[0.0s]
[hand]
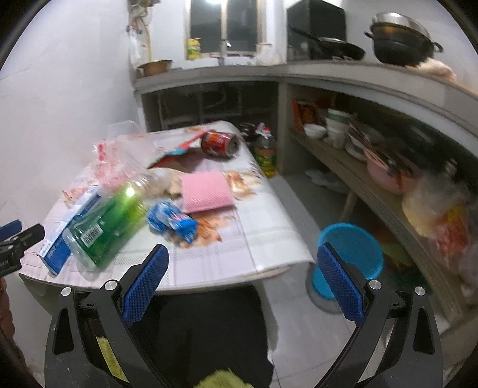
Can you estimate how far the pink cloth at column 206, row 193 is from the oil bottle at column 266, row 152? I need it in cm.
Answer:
94.1 cm
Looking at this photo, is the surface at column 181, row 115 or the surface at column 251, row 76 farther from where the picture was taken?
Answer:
The surface at column 181, row 115, it's more distant.
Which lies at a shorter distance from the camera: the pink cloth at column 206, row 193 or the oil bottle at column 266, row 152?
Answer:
The pink cloth is closer to the camera.
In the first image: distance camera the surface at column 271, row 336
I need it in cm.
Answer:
Its depth is about 48.0 cm.
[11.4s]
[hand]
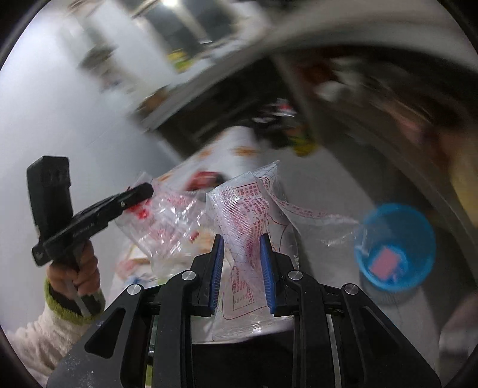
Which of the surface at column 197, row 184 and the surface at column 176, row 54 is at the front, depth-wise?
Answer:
The surface at column 197, row 184 is the nearer one.
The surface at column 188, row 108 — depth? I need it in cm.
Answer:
Estimated at 116.4 cm.
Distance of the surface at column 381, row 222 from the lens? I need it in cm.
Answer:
Somewhere near 45.5 cm.
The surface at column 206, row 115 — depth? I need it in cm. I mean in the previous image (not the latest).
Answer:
Approximately 142.2 cm.
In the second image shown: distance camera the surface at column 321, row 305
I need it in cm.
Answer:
5.8 cm.
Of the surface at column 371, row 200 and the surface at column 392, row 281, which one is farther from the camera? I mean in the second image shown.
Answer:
I think the surface at column 371, row 200.
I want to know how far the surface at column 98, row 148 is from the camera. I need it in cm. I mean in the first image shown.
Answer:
Estimated at 30.2 cm.
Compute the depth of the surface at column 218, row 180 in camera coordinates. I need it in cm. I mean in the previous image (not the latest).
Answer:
Estimated at 31.6 cm.
